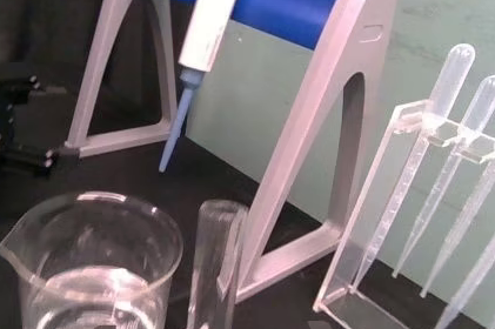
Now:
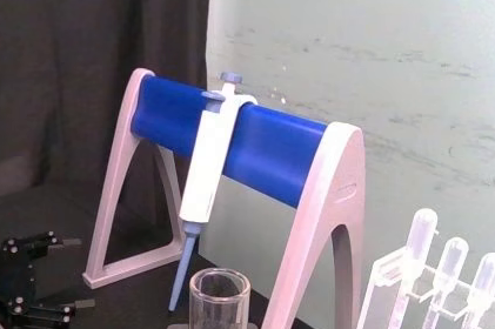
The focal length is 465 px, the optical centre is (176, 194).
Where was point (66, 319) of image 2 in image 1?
[48, 163]
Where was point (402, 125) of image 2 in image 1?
[414, 17]
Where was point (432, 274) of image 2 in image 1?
[454, 125]
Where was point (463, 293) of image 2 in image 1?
[488, 142]
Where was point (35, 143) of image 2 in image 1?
[15, 12]
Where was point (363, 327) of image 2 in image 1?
[371, 181]
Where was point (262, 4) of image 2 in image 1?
out of view
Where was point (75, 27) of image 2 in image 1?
out of view
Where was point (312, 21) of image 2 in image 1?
out of view
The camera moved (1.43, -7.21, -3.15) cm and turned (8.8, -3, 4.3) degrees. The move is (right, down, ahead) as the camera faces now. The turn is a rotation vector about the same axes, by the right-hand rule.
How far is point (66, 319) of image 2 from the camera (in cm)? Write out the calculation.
In image 1: (48, 163)
Lens distortion: small
With the camera's turn undone = (48, 163) rotated by (-8.8, 3, -4.3) degrees = (74, 243)
Shift in y = 243 - 319 = -76 px
Pixels from centre = 243 - 194 = 49 px
Depth = (focal length * move down - pixels from centre * move ahead) / shift = (465 * (-7.21) - 49 * (-3.15)) / (-76) = (-3352.65 - (-154.35)) / (-76) = -3198.3 / (-76) = 42.1 cm
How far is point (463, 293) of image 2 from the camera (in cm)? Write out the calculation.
In image 1: (488, 142)
Lens distortion: small
With the camera's turn undone = (488, 142) rotated by (-8.8, 3, -4.3) degrees = (519, 188)
Shift in y = 188 - 293 = -105 px
Pixels from centre = 188 - 194 = -6 px
Depth = (focal length * move down - pixels from centre * move ahead) / shift = (465 * (-7.21) - (-6) * (-3.15)) / (-105) = (-3352.65 - 18.9) / (-105) = -3371.55 / (-105) = 32.1 cm
